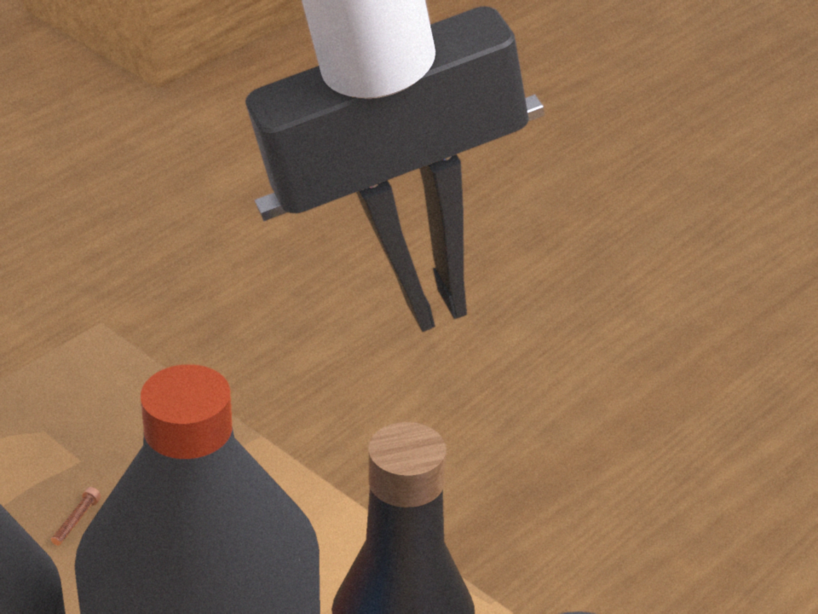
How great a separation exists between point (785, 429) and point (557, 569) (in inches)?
14.38

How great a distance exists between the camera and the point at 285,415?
7.387 feet

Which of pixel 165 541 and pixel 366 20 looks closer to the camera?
pixel 165 541

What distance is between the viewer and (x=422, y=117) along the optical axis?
796 millimetres

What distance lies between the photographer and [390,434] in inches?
29.11

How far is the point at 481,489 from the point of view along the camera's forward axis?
216.1 cm

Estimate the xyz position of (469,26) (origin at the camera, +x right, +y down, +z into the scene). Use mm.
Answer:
(25, -118, 800)

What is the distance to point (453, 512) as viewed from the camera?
6.990 feet

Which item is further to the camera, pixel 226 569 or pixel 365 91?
pixel 365 91

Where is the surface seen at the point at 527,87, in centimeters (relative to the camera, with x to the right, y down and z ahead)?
(17.6, -32.7, 282.6)

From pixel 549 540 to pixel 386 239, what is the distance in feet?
4.286

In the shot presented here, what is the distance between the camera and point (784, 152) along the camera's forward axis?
270.4cm

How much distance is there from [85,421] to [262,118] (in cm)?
35.7

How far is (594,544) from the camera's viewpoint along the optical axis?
2.096 m

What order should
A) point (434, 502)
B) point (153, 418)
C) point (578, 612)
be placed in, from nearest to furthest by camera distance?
point (153, 418), point (434, 502), point (578, 612)

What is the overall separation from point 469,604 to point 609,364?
5.138ft

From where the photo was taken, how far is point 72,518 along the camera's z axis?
101.3cm

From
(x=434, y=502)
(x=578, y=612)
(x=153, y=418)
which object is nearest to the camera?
(x=153, y=418)

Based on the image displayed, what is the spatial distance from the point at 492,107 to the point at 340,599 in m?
0.216

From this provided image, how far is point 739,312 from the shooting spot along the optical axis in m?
2.419

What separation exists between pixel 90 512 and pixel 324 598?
141 millimetres

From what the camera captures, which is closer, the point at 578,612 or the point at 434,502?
the point at 434,502

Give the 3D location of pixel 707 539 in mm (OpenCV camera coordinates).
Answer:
(331, 258, 2106)
